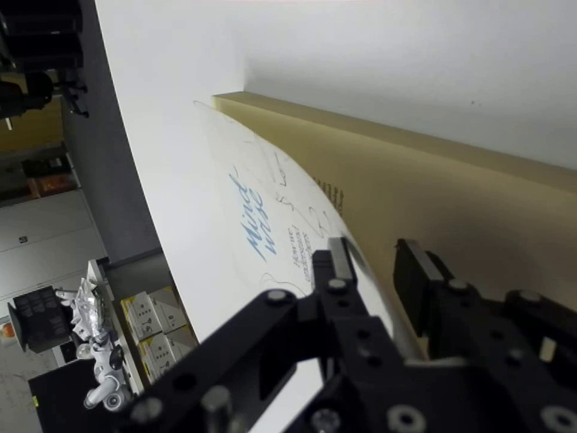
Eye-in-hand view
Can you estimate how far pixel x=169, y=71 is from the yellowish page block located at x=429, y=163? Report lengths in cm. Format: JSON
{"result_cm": 30.4}
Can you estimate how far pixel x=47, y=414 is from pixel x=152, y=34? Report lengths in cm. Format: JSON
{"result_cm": 220.1}
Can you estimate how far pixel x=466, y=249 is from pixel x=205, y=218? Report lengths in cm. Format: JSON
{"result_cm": 30.7}
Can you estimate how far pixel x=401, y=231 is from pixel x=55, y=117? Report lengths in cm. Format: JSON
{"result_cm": 645.2}
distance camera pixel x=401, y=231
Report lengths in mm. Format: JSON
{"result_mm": 186}
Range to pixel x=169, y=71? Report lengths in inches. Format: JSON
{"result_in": 15.3}
